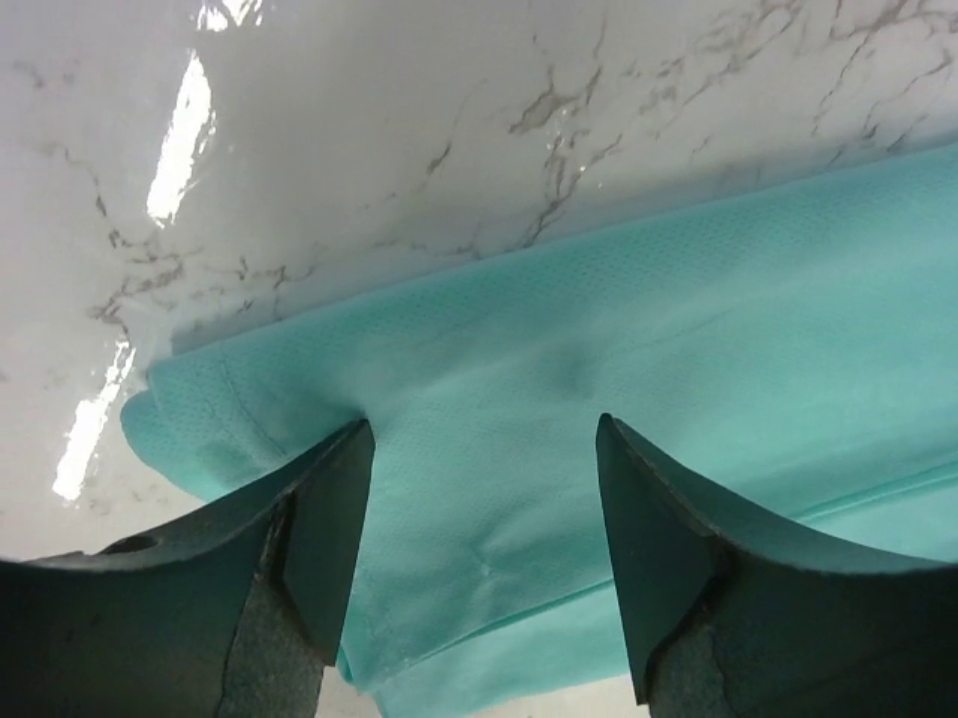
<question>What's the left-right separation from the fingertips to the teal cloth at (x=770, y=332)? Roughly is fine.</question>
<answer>right by 3 inches</answer>
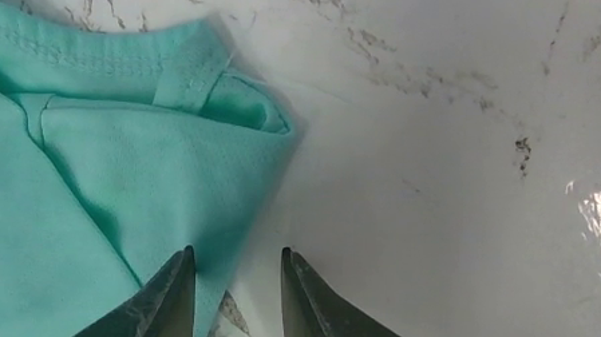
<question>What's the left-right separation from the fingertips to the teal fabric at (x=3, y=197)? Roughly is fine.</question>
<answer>left by 3 inches</answer>
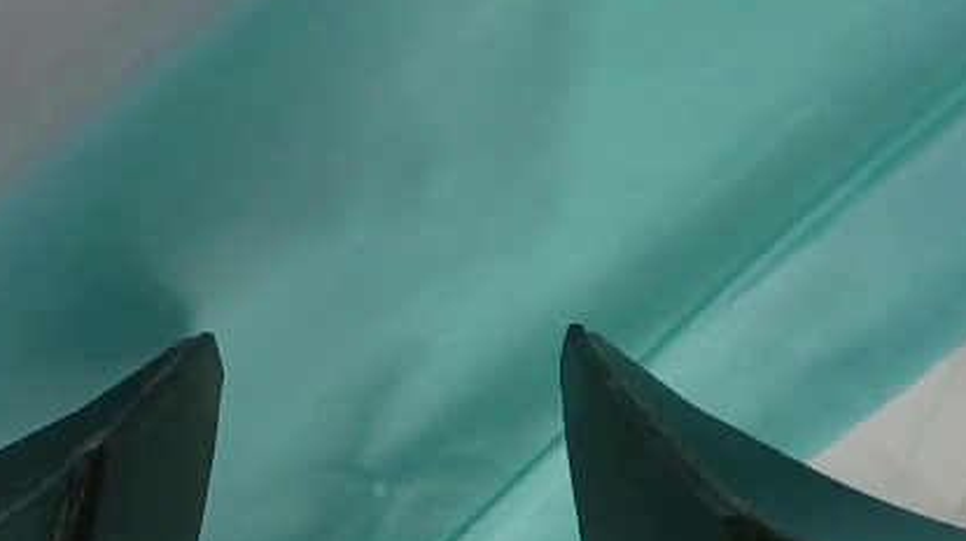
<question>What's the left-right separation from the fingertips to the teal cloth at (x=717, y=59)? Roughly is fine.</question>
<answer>right by 3 inches</answer>
